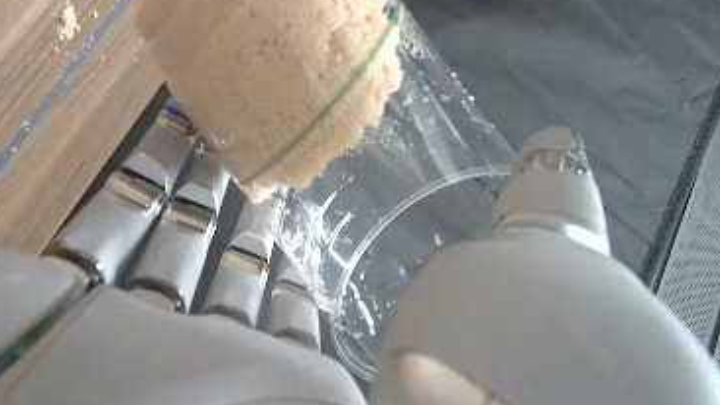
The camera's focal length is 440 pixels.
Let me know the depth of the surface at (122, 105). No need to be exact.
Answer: 42 cm, roughly.
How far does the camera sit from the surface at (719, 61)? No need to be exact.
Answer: It's about 100 cm away.
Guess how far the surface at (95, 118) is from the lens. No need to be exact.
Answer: The surface at (95, 118) sits about 37 cm away.
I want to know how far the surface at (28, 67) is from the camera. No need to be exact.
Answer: Looks like 21 cm.
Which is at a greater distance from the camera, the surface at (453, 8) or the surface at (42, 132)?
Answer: The farther one is the surface at (453, 8).
